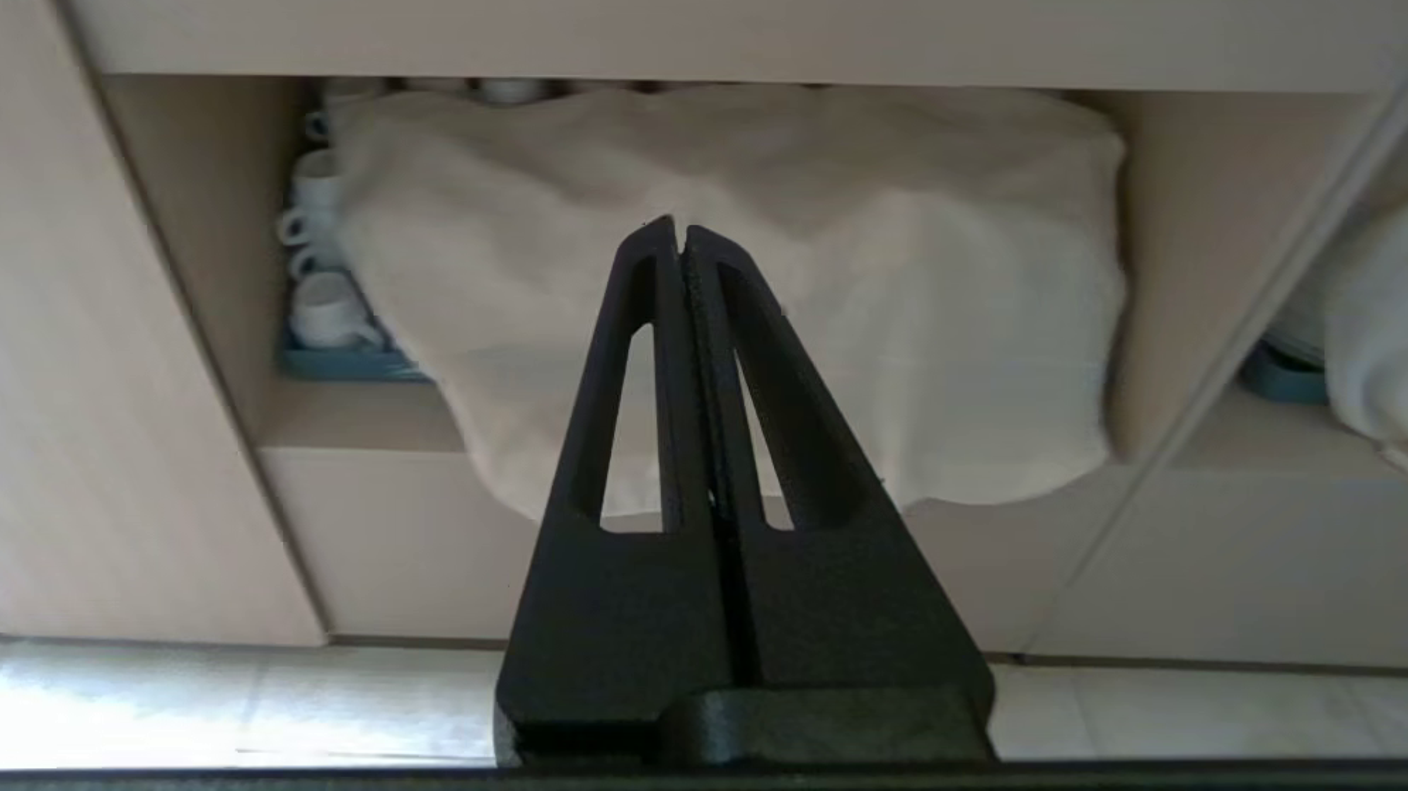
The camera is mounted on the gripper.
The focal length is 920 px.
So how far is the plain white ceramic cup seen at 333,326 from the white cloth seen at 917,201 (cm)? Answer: about 53.7 cm
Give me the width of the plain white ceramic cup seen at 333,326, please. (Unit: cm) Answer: about 7.2 cm
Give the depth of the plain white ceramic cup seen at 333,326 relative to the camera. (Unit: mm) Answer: about 867 mm
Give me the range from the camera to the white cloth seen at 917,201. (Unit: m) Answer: about 0.764 m
